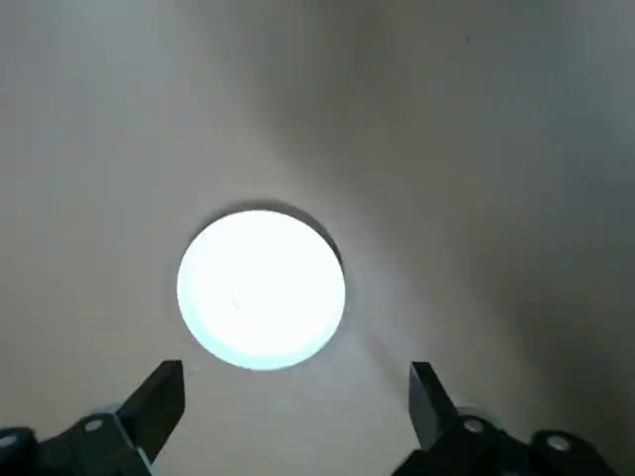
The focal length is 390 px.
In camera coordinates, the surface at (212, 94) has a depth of 0.388 meters.
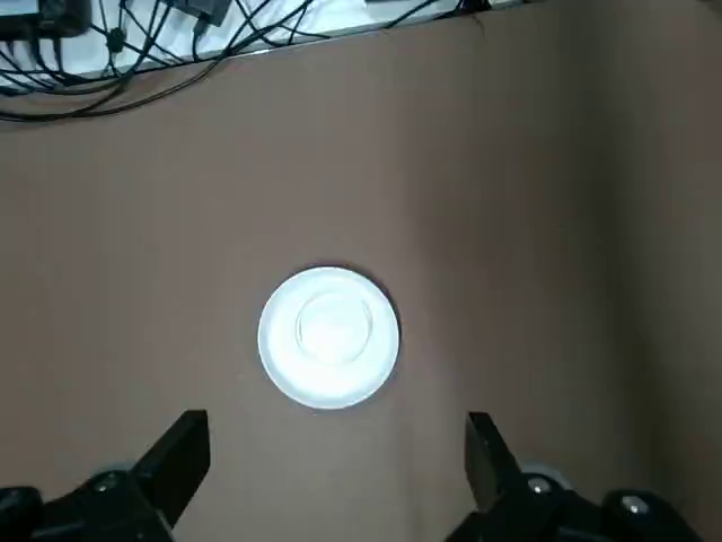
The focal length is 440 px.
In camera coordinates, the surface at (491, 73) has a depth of 0.575 meters.
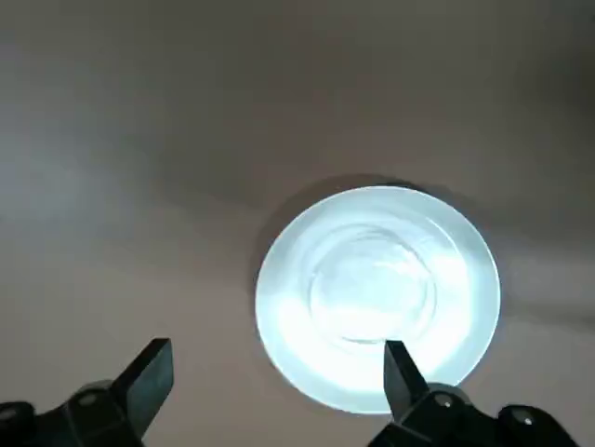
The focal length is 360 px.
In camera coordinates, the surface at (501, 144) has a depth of 0.262 meters.
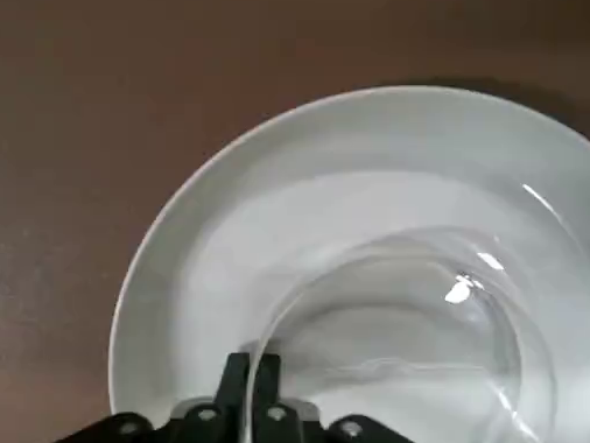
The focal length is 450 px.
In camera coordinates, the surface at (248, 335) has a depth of 0.157 meters.
